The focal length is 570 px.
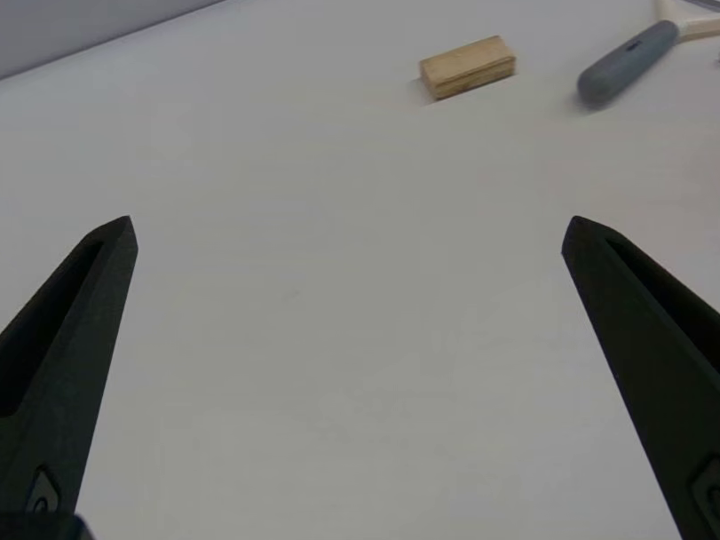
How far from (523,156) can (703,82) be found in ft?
0.421

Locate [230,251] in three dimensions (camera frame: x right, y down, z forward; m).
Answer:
(-0.086, -0.012, 0.369)

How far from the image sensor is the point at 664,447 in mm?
91

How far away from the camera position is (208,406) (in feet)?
1.028

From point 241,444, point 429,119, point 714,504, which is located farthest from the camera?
point 429,119

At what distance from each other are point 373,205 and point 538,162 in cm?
10.7

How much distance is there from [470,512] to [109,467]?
0.190 metres

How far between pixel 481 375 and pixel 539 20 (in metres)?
0.295

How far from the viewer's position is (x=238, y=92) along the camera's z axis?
1.499 feet

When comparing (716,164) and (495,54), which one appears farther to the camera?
(495,54)

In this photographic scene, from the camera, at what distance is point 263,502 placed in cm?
28.2

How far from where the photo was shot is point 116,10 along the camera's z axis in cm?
51.3

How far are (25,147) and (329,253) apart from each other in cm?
30.3

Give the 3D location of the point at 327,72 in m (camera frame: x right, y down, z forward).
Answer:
(-0.027, -0.158, 0.453)

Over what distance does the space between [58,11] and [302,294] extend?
1.252 feet

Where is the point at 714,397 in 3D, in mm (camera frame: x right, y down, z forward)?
(46, 17, 79)

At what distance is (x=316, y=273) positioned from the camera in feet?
1.149

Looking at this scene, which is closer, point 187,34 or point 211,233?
point 211,233

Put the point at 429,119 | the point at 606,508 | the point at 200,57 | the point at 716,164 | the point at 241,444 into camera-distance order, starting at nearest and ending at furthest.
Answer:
1. the point at 606,508
2. the point at 241,444
3. the point at 716,164
4. the point at 429,119
5. the point at 200,57

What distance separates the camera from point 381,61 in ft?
1.473

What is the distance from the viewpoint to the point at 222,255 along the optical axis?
1.212ft

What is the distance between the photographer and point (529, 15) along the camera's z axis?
45.0 centimetres

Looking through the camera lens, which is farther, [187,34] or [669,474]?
[187,34]
